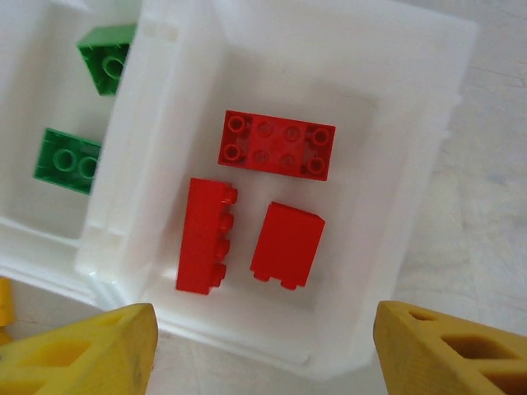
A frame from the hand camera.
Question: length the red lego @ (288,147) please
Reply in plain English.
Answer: The estimate for the length of the red lego @ (288,147) is 0.063 meters.

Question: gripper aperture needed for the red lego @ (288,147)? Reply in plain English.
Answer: Edge to edge, the red lego @ (288,147) spans 0.030 meters.

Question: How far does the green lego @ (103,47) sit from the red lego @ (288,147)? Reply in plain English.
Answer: The actual distance between the red lego @ (288,147) and the green lego @ (103,47) is close to 0.123 meters.

